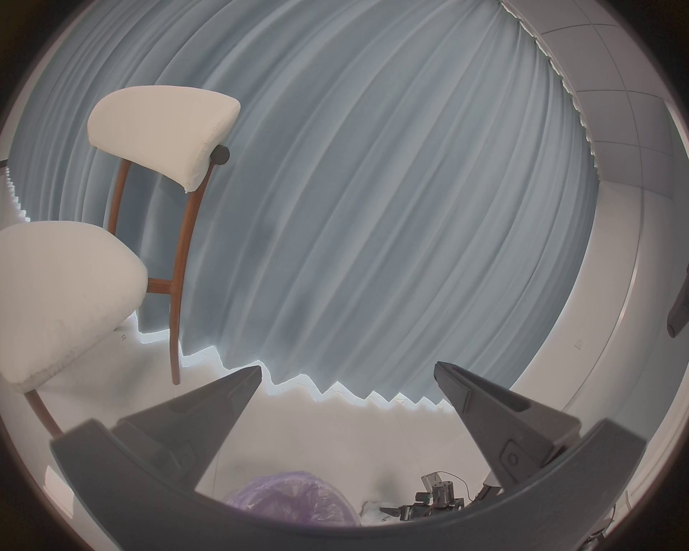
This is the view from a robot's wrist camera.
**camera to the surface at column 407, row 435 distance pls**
Approx. 698 millimetres.

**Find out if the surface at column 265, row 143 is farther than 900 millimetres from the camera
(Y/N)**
N.

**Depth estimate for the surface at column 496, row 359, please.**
Approx. 909 millimetres.

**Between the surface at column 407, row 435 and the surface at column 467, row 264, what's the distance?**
Approx. 839 millimetres.

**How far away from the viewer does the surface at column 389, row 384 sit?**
Approx. 796 millimetres.

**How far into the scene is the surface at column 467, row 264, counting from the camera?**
Approx. 655 millimetres.

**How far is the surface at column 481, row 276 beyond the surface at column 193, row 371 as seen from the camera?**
Approx. 181 millimetres.

